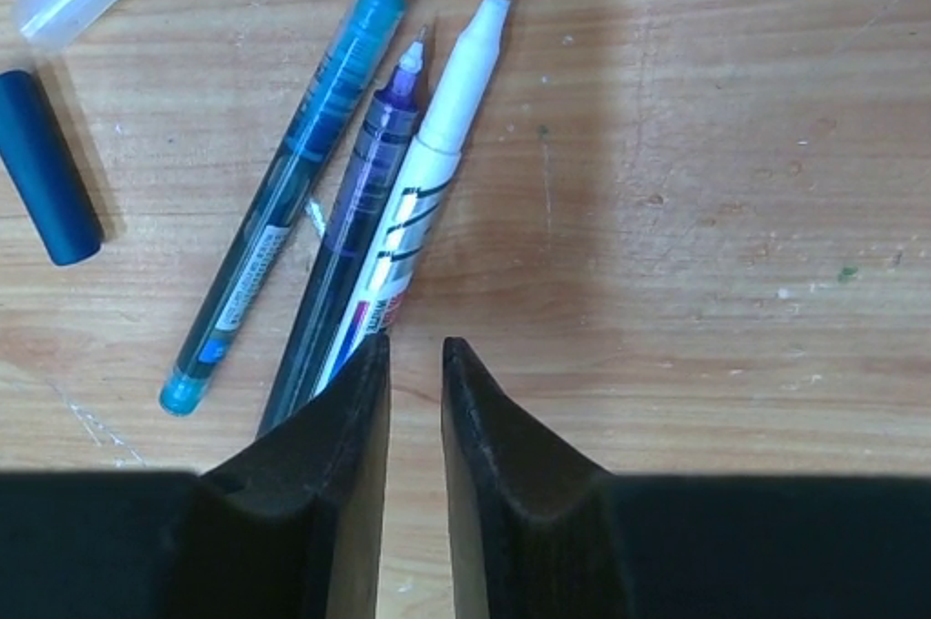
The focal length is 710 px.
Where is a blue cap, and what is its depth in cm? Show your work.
Pixel: (11, 104)
Edges: (12, 181), (68, 153)
Span in pixels = sqrt((68 - 12)**2 + (181 - 153)**2) = 63 px
True span ~ 1.3 cm
Distance = focal length * true span / span in pixels = 710 * 1.3 / 63 = 14.7 cm
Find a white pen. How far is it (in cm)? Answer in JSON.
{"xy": [436, 150], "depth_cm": 13.4}
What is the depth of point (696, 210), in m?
0.14
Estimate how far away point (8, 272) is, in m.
0.17
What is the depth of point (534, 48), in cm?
13.2
